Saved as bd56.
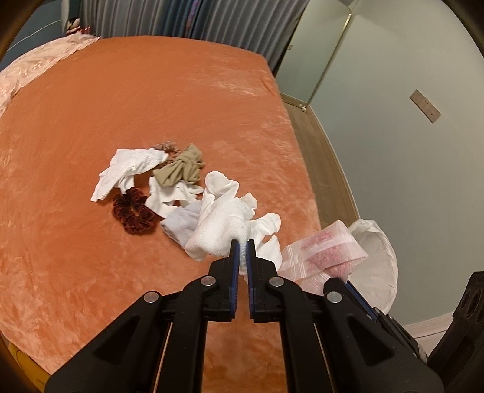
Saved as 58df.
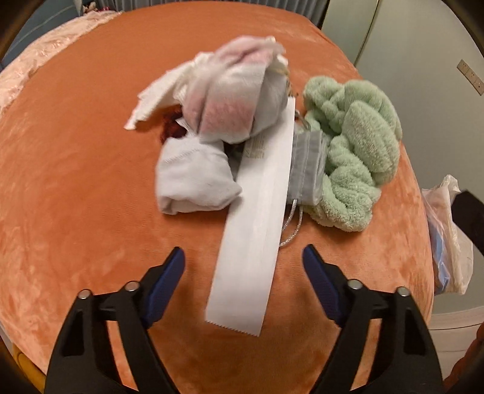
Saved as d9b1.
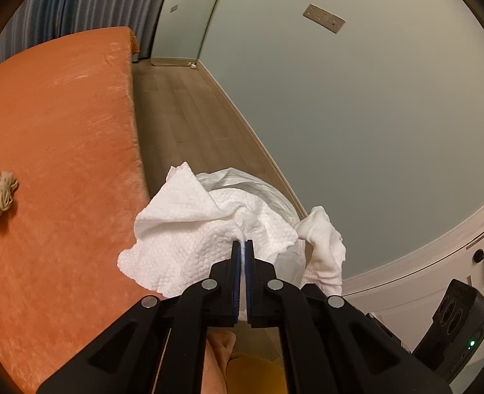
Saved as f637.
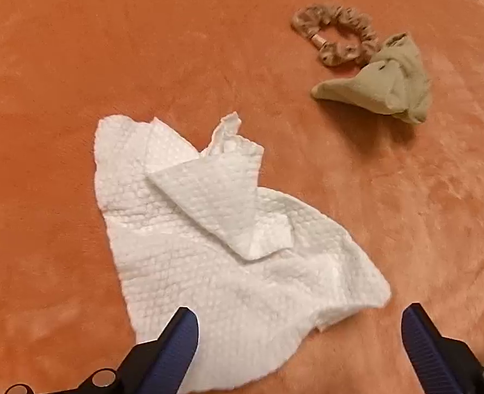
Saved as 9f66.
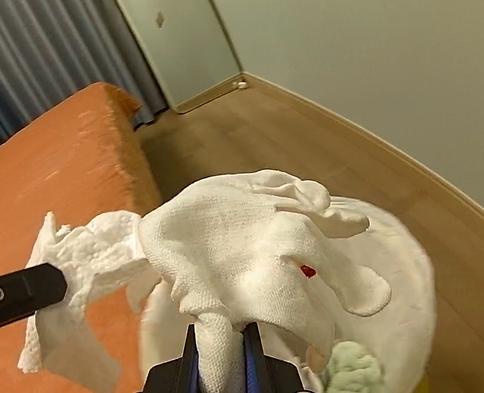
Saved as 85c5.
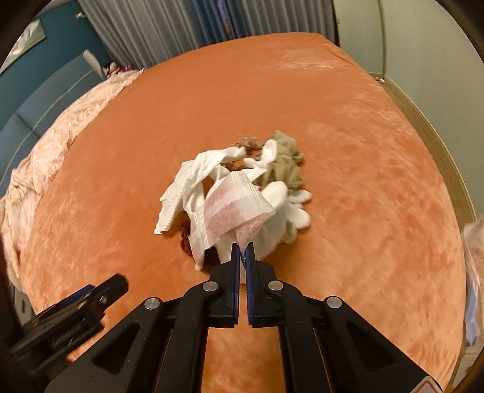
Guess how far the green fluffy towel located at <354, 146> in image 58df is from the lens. about 120 millimeters
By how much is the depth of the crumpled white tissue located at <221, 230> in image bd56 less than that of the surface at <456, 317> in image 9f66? 536 millimeters
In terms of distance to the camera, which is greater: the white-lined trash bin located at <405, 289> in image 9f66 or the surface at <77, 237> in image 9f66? the white-lined trash bin located at <405, 289> in image 9f66
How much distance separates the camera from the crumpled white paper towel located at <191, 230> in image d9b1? about 144 millimeters
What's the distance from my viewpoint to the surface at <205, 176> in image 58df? about 125 millimeters
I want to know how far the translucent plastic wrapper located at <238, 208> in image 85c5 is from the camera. about 124 millimeters
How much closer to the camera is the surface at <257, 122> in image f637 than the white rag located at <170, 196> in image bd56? 92 millimeters
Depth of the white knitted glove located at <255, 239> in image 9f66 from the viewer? about 119 millimeters
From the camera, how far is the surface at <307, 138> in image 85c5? about 271 millimeters
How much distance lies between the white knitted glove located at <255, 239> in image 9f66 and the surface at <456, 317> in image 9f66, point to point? about 795 millimeters
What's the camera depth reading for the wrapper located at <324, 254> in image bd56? about 137 millimeters
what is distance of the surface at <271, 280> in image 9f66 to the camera about 111 millimeters
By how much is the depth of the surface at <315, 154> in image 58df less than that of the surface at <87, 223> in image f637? 22 millimeters
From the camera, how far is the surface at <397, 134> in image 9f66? about 1047 millimeters
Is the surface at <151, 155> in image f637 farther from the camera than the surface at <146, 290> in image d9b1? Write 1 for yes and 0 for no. 0
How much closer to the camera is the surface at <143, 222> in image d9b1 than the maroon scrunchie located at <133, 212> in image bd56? 115 millimeters
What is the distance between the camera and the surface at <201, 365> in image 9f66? about 93 millimeters
